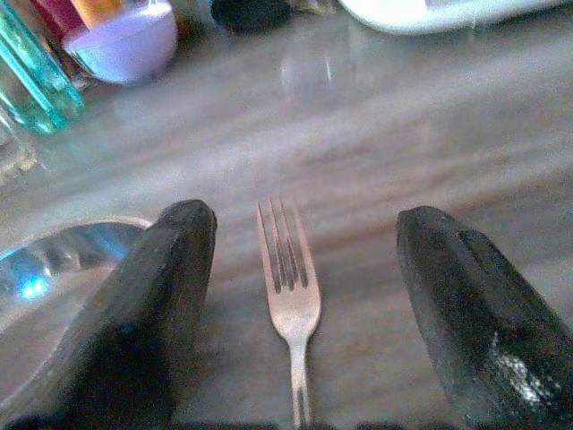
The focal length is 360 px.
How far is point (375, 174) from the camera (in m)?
0.193
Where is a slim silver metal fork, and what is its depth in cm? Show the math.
Location: (292, 296)
Edges: (270, 315), (320, 308)
Size in pixels = √((320 - 270)² + (315 - 308)²) = 50 px
Actual size ≈ 1.9 cm
Depth = focal length × actual size / size in pixels = 360 × 1.9 / 50 = 13.7 cm
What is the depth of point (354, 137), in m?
0.225
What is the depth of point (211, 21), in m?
0.503
